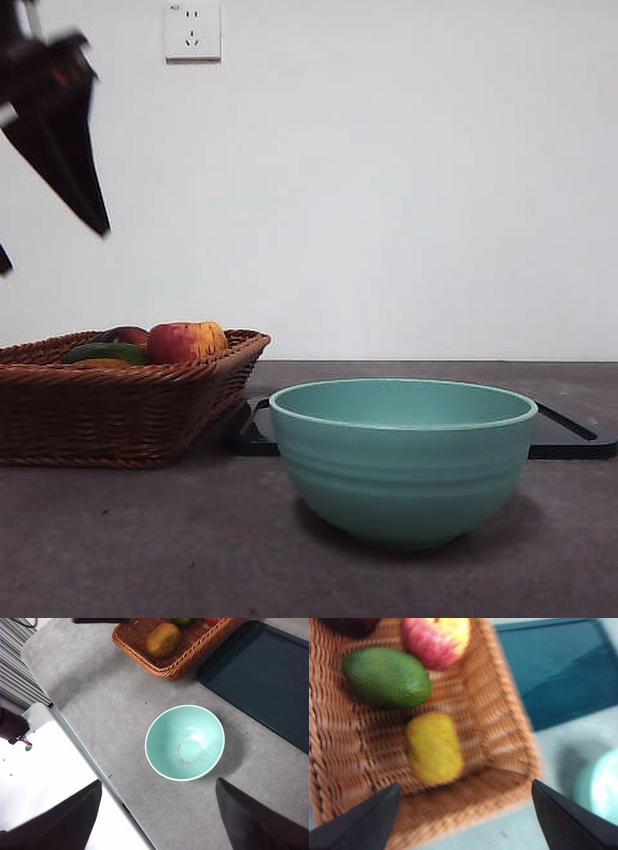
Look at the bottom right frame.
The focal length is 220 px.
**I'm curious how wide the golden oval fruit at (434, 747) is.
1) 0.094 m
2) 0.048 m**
2)

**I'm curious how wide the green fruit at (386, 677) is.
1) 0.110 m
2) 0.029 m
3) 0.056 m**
3)

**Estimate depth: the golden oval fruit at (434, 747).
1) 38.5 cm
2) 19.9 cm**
2)

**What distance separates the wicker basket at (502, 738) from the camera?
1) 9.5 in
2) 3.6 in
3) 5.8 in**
1)

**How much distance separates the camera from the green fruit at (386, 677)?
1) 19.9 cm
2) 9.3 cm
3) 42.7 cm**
1)

